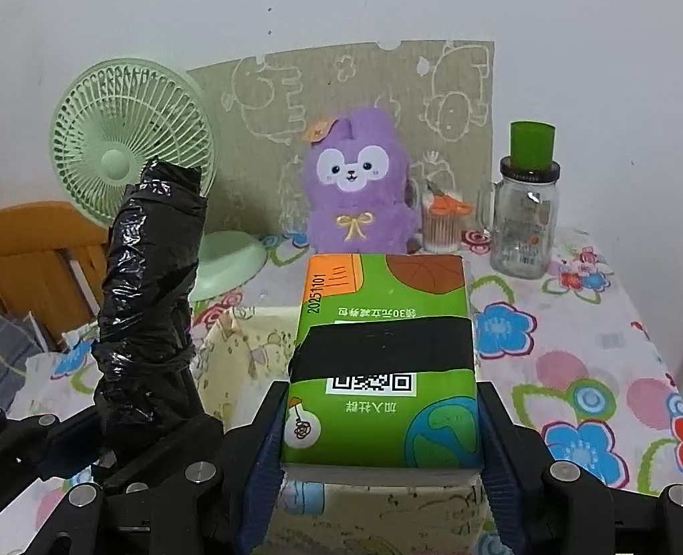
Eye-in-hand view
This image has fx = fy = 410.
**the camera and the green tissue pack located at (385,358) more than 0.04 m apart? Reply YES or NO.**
YES

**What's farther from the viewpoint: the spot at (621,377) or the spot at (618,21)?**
The spot at (618,21)

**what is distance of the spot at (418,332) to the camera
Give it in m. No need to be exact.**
0.11 m

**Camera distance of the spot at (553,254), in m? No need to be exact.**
0.51 m

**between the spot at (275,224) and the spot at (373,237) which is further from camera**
The spot at (275,224)

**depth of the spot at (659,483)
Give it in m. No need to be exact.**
0.22 m

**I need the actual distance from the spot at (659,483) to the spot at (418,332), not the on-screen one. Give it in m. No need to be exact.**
0.28 m

